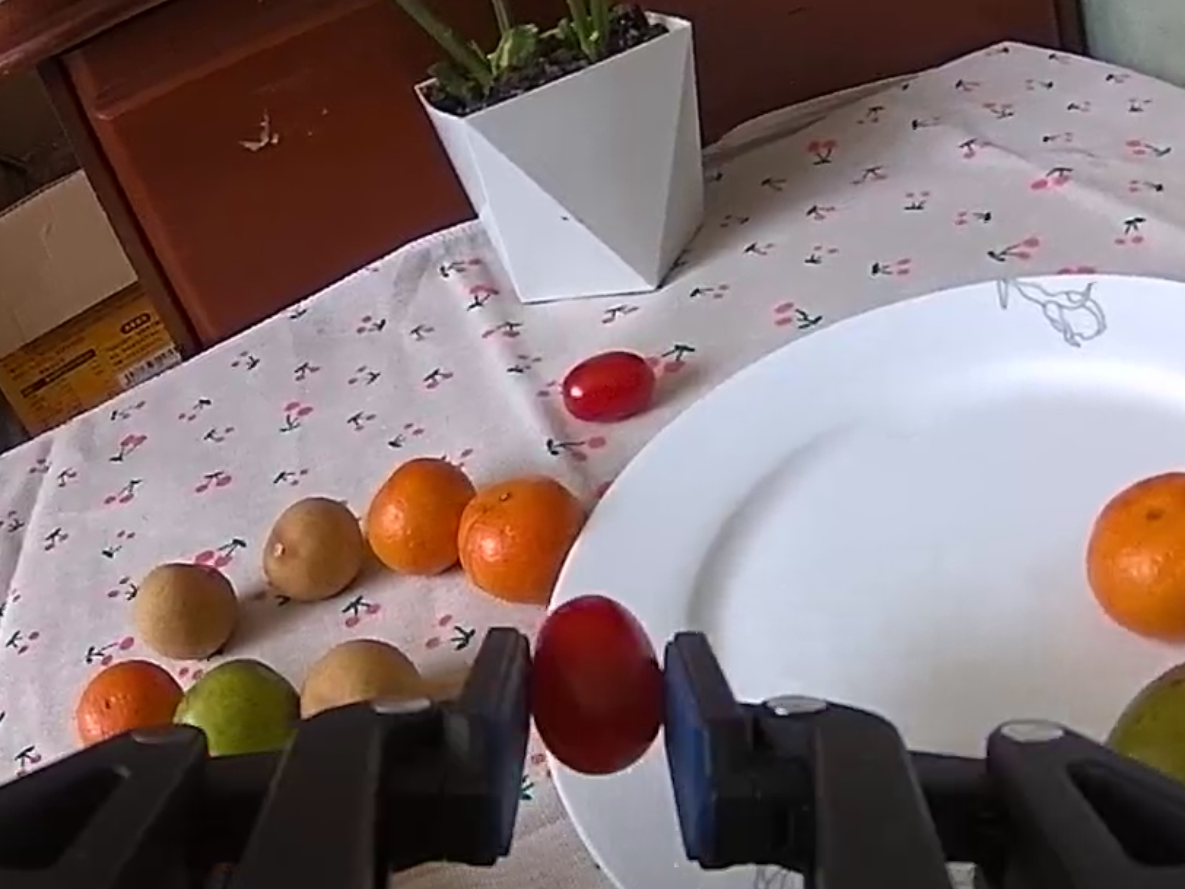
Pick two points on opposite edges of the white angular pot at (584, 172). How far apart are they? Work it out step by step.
Real size ≈ 8.2 cm
Edge pixels: (476, 207), (698, 137)
Size in the image = √((698 - 476)² + (207 - 137)²) = 233 px
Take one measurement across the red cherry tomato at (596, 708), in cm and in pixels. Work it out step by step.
Real size ≈ 2.2 cm
Edge pixels: (596, 596), (596, 774)
Size in the image = 774 - 596 = 178 px
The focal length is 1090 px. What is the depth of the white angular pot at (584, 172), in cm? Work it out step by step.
Distance from the camera = focal length × real size / size in the image = 1090 × 8.2 / 233 = 38.4 cm
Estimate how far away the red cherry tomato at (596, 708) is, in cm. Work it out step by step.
Distance from the camera = focal length × real size / size in the image = 1090 × 2.2 / 178 = 13.5 cm
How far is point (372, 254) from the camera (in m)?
0.451
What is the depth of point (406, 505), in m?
0.275
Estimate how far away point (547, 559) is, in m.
0.254
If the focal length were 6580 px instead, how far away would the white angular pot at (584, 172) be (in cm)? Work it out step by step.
Distance from the camera = focal length × real size / size in the image = 6580 × 8.2 / 233 = 231.6 cm
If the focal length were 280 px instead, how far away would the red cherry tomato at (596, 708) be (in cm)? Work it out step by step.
Distance from the camera = focal length × real size / size in the image = 280 × 2.2 / 178 = 3.5 cm
